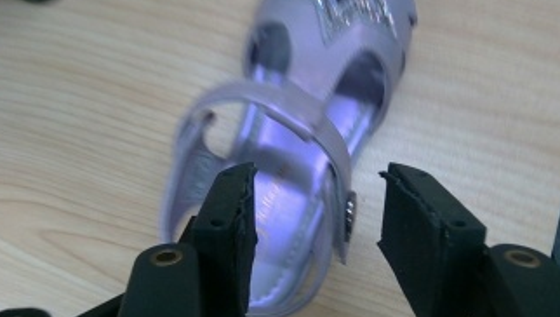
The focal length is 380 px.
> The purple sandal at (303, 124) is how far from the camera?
4.7 inches.
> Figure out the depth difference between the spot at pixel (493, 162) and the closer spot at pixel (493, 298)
4.3 inches.
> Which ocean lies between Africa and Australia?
The Indian Ocean lies between Africa and Australia.
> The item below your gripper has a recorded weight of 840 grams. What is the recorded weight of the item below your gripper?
840 grams
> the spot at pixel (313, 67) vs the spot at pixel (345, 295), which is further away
The spot at pixel (345, 295).
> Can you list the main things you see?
I see a purple strappy sandal, a pale wood-grain surface and the black jaws of my gripper.
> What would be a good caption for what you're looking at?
Purple sandal beneath a robot gripper
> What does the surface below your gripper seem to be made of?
It seems to be made of light wood or a wood-look material.
